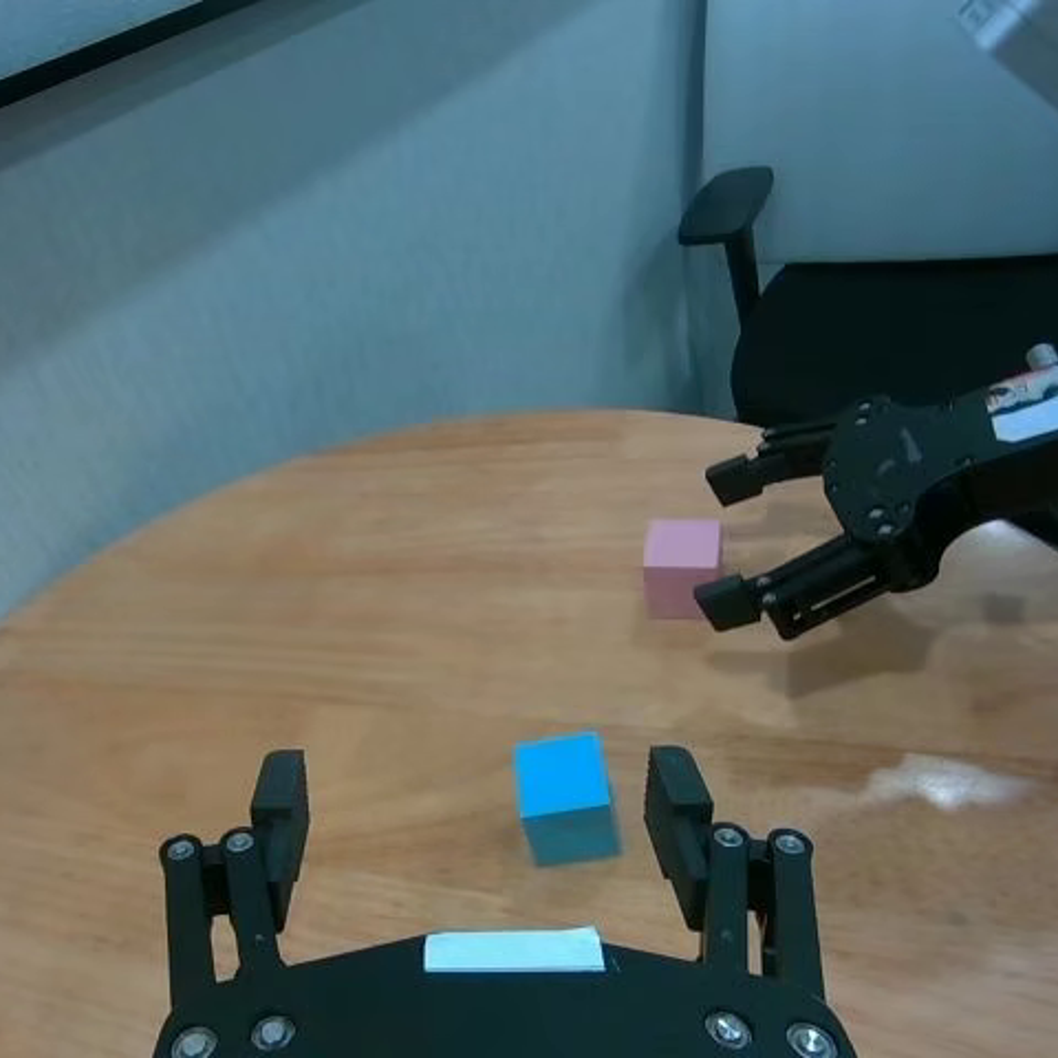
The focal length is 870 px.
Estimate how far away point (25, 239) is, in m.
0.483
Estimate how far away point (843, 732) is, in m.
0.308
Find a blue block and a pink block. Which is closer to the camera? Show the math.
Blue block: pixel (560, 776), depth ≈ 29.0 cm
Pink block: pixel (684, 545), depth ≈ 36.1 cm
Comparison: 29.0 < 36.1
Closer: blue block
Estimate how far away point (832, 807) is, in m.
0.288
